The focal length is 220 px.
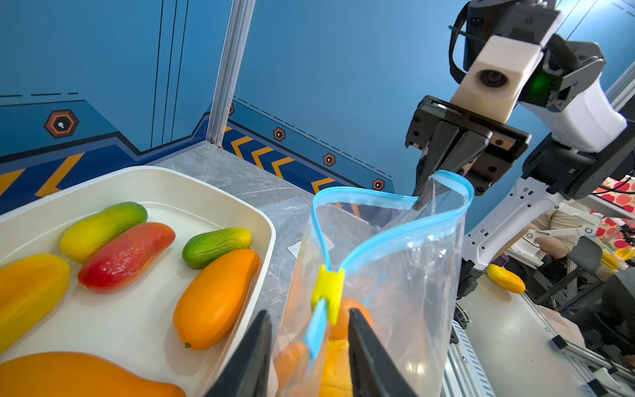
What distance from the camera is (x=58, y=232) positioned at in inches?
11.50

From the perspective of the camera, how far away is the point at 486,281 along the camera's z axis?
0.801 m

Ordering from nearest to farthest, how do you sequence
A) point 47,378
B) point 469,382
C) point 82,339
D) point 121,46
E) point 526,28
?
point 526,28 → point 47,378 → point 82,339 → point 121,46 → point 469,382

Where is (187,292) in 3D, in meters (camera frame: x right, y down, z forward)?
(-0.156, 0.115, 0.282)

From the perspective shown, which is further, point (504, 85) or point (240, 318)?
point (240, 318)

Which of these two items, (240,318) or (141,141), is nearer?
(240,318)

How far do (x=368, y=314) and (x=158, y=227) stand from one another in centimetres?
35.8

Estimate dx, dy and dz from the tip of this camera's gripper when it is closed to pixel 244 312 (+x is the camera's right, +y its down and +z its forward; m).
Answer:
(-0.082, 0.085, 0.178)

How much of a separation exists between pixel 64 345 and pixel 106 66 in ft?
1.292

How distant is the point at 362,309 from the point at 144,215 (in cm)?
40.5

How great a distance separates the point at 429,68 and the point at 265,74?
0.499 meters

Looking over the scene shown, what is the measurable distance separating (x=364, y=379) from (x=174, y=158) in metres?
0.663

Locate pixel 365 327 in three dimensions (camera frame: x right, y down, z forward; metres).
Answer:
(0.020, 0.045, 0.081)

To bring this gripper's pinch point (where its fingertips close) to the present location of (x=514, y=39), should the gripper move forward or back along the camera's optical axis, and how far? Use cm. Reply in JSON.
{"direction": "forward", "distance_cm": 5.2}

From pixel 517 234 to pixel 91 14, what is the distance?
0.820 metres

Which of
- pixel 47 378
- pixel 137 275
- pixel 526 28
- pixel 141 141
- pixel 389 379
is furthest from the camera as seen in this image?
pixel 141 141

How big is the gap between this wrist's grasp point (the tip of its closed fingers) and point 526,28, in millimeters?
213

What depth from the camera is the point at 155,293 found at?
12.34 inches

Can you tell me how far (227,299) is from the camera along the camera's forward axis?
0.937 feet

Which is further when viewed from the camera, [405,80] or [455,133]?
[405,80]

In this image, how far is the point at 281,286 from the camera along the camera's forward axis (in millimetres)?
416

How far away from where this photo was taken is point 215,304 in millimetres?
275

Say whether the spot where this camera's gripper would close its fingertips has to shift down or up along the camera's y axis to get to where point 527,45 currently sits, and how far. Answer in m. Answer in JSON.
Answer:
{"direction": "up", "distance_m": 0.141}

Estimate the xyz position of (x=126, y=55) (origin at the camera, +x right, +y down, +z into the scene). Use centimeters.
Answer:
(-33.6, -23.9, 40.4)

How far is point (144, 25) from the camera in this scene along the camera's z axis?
1.352 ft

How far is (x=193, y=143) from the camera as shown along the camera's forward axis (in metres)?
0.740

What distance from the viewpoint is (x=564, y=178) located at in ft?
1.234
